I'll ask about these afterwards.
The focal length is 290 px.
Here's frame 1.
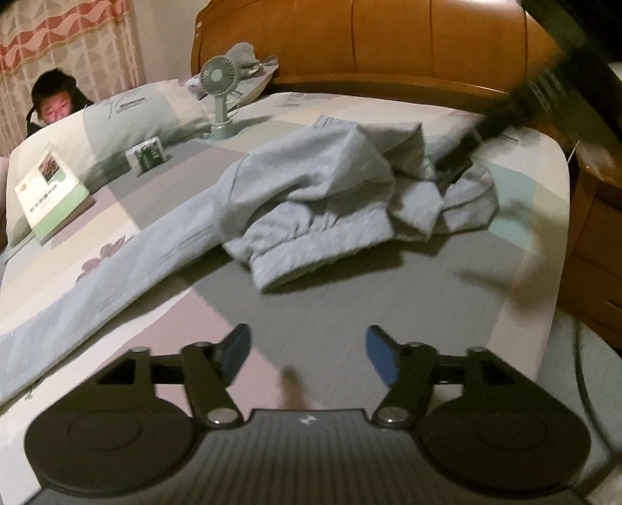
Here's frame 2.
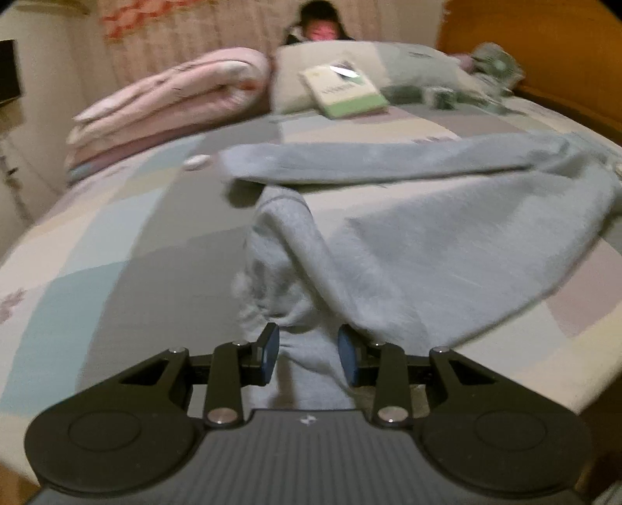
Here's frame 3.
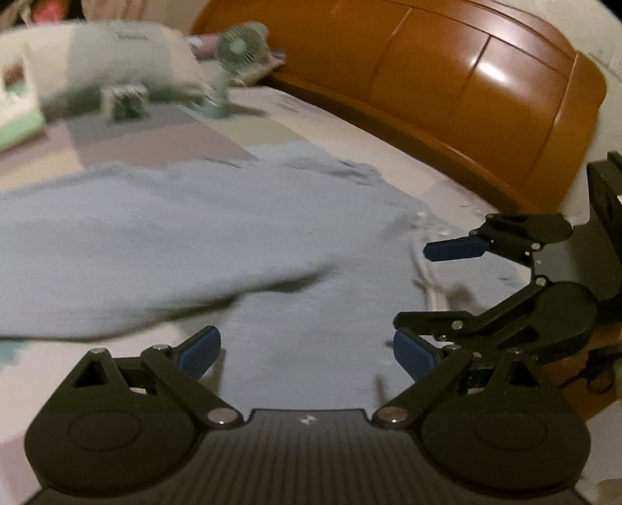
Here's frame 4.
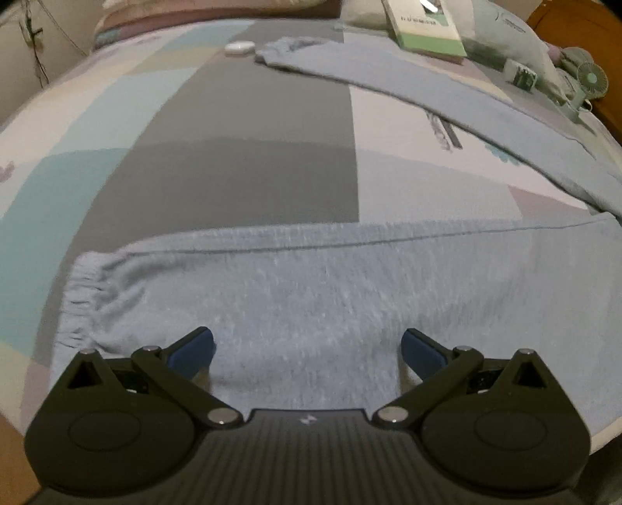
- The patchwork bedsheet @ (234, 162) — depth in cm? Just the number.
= 23.4
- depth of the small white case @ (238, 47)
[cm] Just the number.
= 39.0
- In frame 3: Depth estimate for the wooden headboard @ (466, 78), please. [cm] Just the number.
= 56.9
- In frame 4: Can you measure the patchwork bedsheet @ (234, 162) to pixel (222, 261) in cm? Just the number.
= 10.2
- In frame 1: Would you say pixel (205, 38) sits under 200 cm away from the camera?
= Yes
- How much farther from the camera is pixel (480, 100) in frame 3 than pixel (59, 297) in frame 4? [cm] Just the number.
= 40.8
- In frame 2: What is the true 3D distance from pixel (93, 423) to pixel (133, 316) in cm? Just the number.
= 23.5
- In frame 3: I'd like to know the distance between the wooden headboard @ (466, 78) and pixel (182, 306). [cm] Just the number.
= 82.5
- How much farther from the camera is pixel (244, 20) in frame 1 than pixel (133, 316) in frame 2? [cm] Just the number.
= 66.9
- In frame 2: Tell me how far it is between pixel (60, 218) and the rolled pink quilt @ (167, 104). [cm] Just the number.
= 51.0
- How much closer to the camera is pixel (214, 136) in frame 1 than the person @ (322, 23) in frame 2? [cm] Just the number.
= 33.3
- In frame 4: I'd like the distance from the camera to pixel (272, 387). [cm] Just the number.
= 14.1
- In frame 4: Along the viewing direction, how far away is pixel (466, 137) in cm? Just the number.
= 29.4
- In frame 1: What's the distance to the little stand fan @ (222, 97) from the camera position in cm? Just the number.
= 57.9
